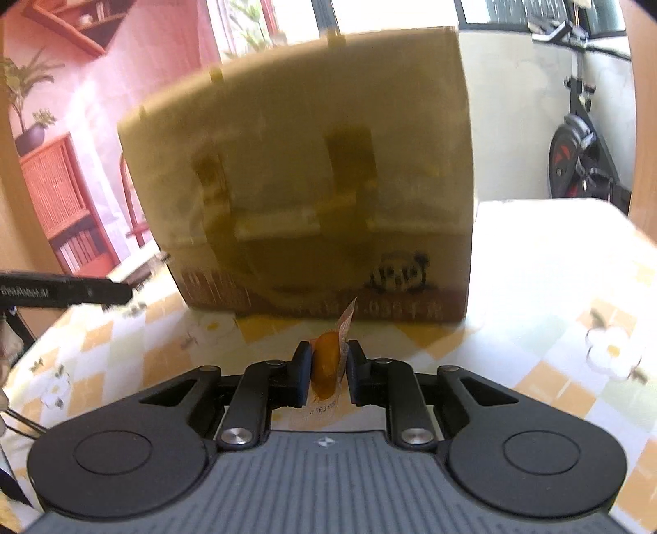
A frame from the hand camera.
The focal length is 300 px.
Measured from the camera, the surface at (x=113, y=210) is 848 mm away.
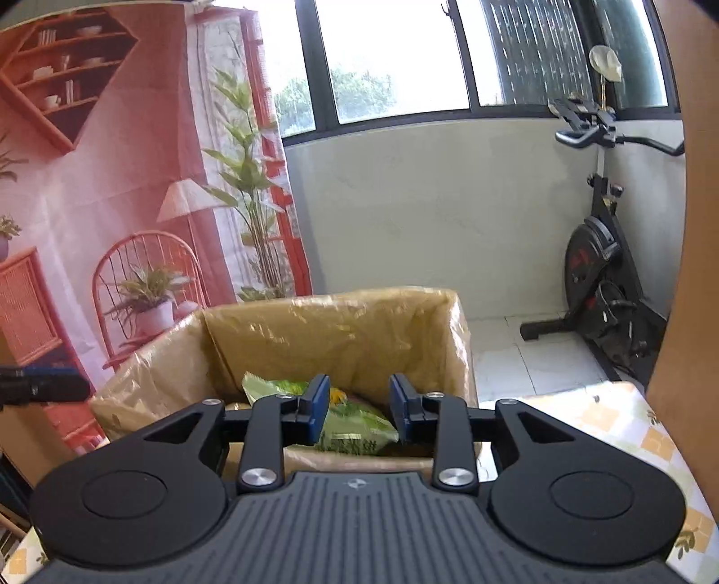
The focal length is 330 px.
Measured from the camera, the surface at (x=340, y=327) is 327 mm away.
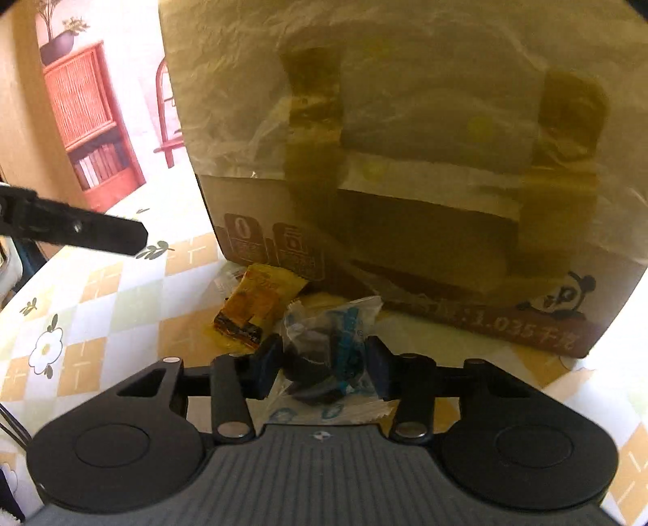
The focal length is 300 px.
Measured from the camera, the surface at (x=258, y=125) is 142 mm away.
